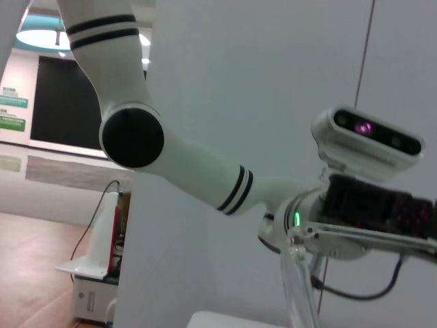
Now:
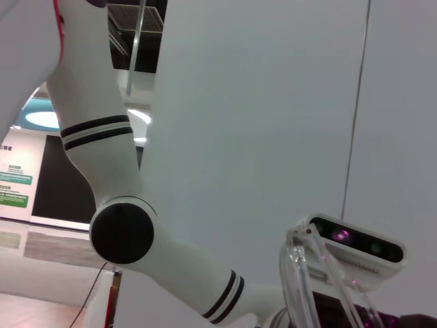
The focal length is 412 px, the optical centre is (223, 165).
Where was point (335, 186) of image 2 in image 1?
[345, 104]
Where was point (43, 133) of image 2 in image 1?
[35, 54]
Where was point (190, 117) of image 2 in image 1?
[196, 31]
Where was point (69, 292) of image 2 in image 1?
[74, 212]
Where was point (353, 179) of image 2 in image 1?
[364, 96]
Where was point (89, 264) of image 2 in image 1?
[91, 187]
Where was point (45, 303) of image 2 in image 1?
[50, 222]
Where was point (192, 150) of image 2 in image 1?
[199, 66]
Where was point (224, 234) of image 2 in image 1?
[232, 152]
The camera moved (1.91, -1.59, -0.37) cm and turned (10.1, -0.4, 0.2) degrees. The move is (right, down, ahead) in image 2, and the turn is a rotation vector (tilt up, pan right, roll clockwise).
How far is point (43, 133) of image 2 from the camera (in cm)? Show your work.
In image 1: (35, 54)
Lens distortion: small
Without the rotation = (35, 54) rotated by (-10.1, 0.4, -0.2) degrees = (44, 130)
Parallax in y = 130 - 133 = -3 px, too small to triangulate
Estimated depth: about 508.8 cm
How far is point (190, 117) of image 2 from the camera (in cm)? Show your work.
In image 1: (196, 31)
Lens distortion: small
Without the rotation = (196, 31) rotated by (-10.1, 0.4, -0.2) degrees = (200, 108)
Parallax in x = 200 - 190 = 10 px
Pixels from centre = 200 - 223 = -23 px
Depth = (focal length * move right - pixels from centre * move ahead) / parallax = (412 * 1.91 - (-23) * (-0.37)) / 10 = (786.92 - 8.51) / 10 = 778.41 / 10 = 77.8 cm
